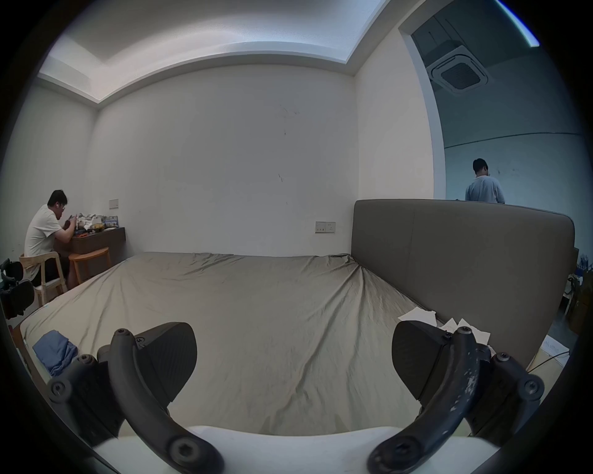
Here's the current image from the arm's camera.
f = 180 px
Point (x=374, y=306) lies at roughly 715 millimeters from the camera.
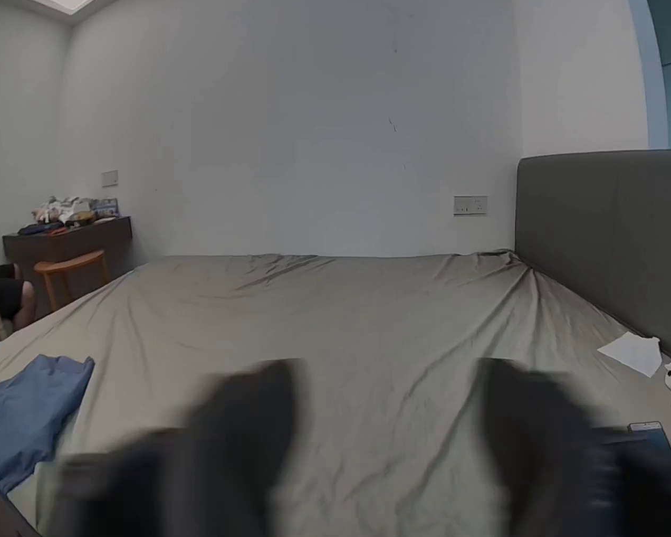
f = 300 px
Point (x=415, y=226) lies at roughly 1427 millimeters from the camera.
